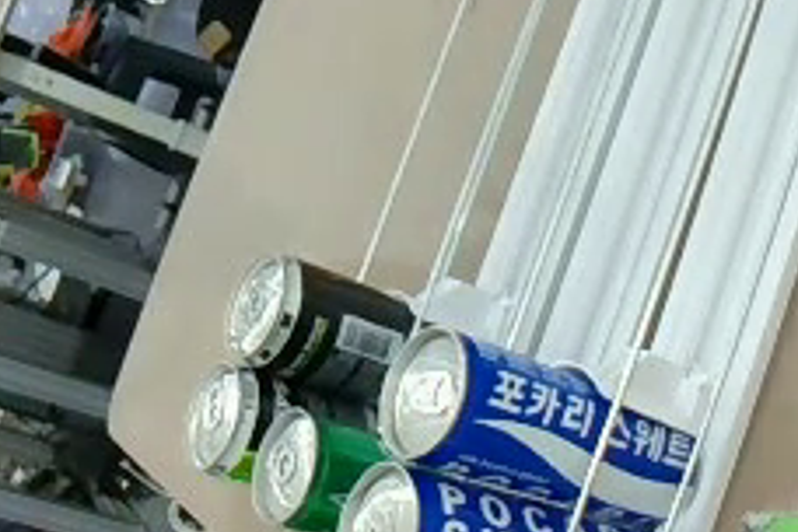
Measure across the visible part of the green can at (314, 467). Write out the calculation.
True span ≈ 4.8 cm
Edges: (286, 525), (336, 425)
Span in the image = √((336 − 286)² + (525 − 425)²) = 112 px
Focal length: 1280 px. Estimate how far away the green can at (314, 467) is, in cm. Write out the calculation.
Depth = focal length × true span ÷ span in the image = 1280 × 4.8 ÷ 112 = 54.9 cm
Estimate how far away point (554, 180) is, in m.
0.681
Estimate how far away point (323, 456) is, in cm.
52.5
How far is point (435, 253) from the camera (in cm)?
76.4
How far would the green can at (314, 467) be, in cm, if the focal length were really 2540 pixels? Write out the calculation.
Depth = focal length × true span ÷ span in the image = 2540 × 4.8 ÷ 112 = 108.9 cm
